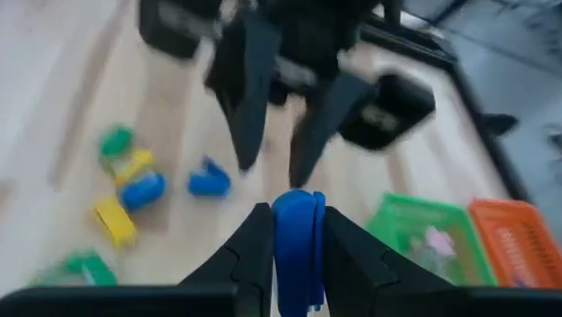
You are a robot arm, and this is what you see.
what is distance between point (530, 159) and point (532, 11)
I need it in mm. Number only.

3140

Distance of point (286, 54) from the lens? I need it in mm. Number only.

202

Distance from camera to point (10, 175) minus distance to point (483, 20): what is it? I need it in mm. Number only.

-3666

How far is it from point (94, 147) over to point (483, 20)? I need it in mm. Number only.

4666

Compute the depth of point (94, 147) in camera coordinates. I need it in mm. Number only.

291

